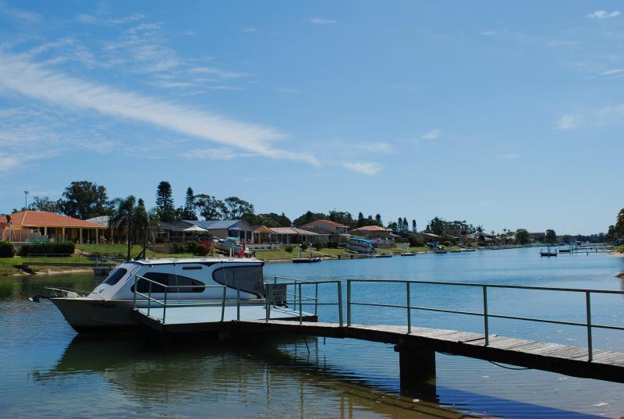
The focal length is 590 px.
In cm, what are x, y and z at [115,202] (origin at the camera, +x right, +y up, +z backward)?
(-2500, 89, -7506)

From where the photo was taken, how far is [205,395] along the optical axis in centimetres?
1308

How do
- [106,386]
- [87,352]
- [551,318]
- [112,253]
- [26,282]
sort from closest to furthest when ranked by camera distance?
[106,386]
[87,352]
[551,318]
[26,282]
[112,253]

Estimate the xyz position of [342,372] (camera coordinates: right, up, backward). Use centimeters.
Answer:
(77, -419, -1519)

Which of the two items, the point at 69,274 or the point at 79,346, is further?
the point at 69,274

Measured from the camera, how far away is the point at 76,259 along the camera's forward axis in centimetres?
6444

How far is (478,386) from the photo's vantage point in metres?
13.5

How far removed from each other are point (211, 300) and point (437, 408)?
422 inches

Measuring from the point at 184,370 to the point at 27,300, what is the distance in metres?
21.1

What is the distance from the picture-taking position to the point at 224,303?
1778 cm

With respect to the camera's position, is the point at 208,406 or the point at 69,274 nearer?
the point at 208,406

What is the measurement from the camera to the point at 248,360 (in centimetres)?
1681

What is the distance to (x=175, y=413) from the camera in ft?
38.3

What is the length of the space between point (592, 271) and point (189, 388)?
64.0 m

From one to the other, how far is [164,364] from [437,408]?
8000 millimetres

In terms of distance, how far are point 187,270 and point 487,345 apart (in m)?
11.8

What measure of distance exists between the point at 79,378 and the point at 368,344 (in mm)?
8670

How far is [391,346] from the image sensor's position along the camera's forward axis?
18.2 meters

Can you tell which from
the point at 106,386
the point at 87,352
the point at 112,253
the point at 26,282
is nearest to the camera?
the point at 106,386

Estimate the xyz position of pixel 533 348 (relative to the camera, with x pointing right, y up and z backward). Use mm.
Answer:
(4256, -2672, -11383)

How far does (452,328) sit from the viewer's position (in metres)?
22.2

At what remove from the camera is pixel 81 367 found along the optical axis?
16.1 meters

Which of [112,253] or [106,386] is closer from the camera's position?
[106,386]
